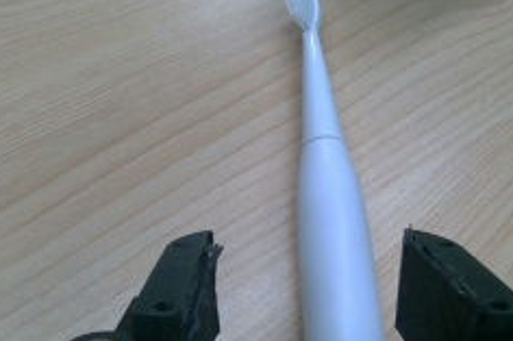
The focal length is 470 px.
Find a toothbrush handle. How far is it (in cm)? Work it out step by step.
Position in the image: (342, 307)
Endpoints: (305, 323), (381, 316)
Apparent span = √((381 - 305)² + (323 - 316)²) = 76 px
Physical span ≈ 2.3 cm
Distance from the camera = focal length · physical span / apparent span = 470 · 2.3 / 76 = 14.2 cm
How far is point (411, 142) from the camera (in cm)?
19.1
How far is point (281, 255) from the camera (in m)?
0.169
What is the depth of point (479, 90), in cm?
20.3
